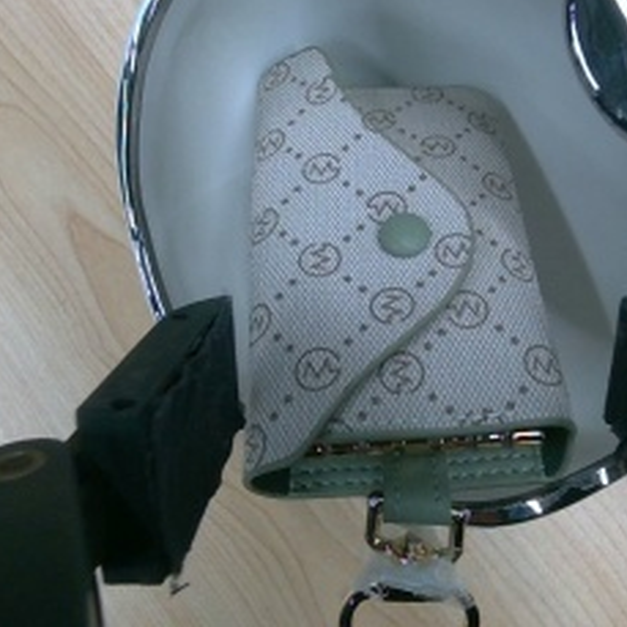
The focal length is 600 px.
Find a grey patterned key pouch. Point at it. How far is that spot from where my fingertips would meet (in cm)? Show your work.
Where the fingertips would meet: at (421, 332), depth ≈ 11.2 cm
Grey patterned key pouch: at (409, 401), depth ≈ 10.9 cm
Forward = object depth - fingertip depth = 10.9 - 11.2 = -0.3 cm
Right of the fingertips ≈ -0.2 cm
Down from the fingertips ≈ 1.2 cm
Distance = sqrt(forward^2 + right^2 + down^2) = sqrt((-0.3)^2 + (-0.2)^2 + 1.2^2) = 1.3 cm
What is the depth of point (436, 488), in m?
0.112
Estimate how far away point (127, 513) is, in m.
0.067
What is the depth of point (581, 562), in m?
0.208
